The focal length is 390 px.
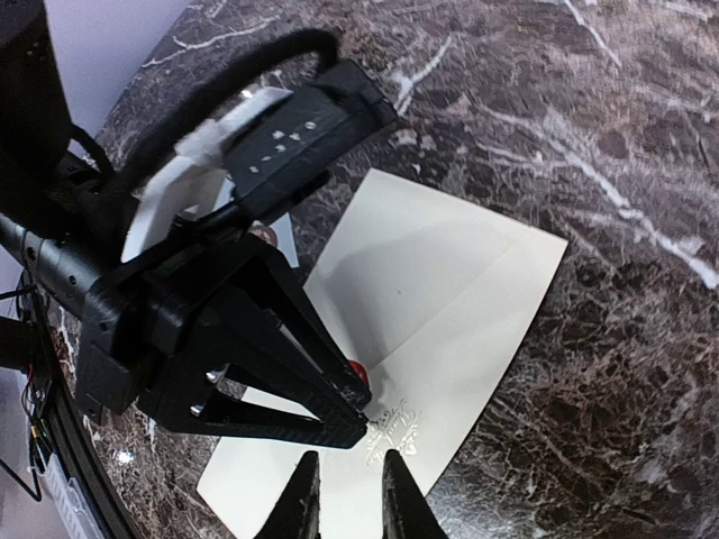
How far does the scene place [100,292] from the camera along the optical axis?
9.4 cm

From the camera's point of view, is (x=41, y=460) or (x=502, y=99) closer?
(x=502, y=99)

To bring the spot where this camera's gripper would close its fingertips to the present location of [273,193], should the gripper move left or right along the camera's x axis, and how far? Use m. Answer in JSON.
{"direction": "left", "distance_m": 0.022}

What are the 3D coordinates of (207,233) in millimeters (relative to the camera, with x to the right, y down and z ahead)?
(-53, -14, 137)

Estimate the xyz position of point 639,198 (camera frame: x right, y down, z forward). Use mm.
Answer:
(130, -32, 136)

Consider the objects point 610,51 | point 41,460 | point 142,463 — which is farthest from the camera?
point 41,460

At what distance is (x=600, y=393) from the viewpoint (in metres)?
0.125

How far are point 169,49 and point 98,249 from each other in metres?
0.448

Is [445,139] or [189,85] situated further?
[189,85]

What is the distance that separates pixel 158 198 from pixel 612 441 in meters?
0.187

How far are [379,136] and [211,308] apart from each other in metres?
0.144

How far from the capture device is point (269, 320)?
0.429 ft

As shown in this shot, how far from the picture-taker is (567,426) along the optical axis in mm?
128

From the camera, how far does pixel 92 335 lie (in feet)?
0.317

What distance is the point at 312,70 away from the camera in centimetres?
25.9

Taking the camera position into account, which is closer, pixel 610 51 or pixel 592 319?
pixel 592 319

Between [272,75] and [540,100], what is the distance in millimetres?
207

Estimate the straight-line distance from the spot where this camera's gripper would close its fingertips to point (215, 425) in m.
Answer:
0.068

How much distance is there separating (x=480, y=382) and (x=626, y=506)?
85 millimetres

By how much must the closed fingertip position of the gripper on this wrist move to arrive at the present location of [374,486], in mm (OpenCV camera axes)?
(11, 45, 61)

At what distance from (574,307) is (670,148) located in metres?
0.094

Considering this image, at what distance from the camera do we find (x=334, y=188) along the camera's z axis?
215mm

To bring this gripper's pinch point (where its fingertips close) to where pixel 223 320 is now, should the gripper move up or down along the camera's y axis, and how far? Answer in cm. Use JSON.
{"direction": "up", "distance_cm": 3.6}

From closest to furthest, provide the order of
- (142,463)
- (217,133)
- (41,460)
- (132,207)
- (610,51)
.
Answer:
1. (217,133)
2. (132,207)
3. (610,51)
4. (142,463)
5. (41,460)

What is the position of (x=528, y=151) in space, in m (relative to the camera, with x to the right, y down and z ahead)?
(0.087, -0.058, 0.167)

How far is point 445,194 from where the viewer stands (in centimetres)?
18.1

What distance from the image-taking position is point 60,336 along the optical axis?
345mm
